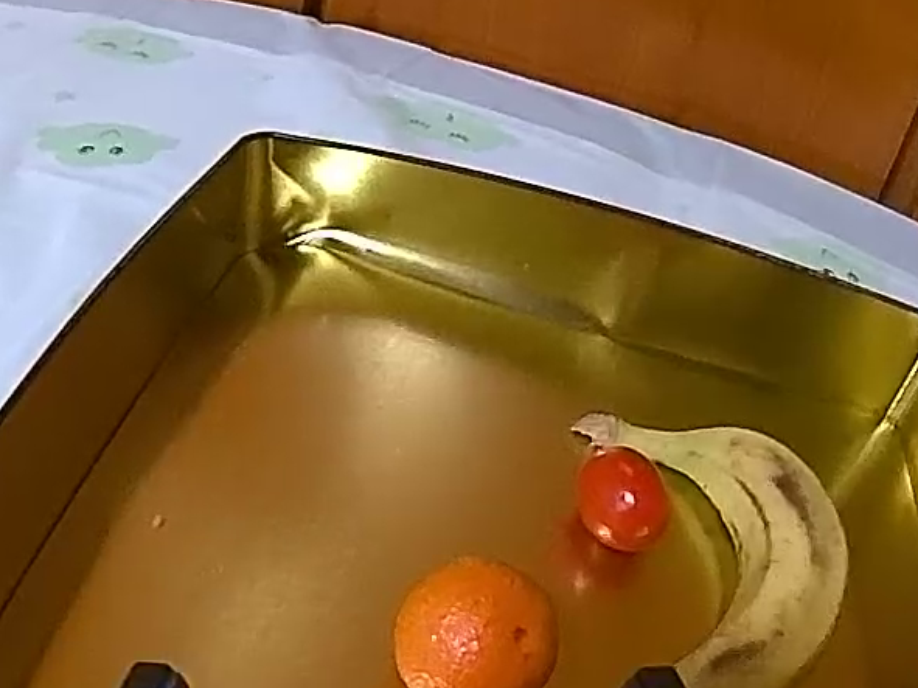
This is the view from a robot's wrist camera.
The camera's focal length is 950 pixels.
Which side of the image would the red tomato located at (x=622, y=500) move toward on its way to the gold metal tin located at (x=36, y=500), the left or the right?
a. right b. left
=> b
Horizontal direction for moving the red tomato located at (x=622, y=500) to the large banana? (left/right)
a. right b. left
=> a
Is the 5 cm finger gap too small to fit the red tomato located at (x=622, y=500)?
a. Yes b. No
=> b
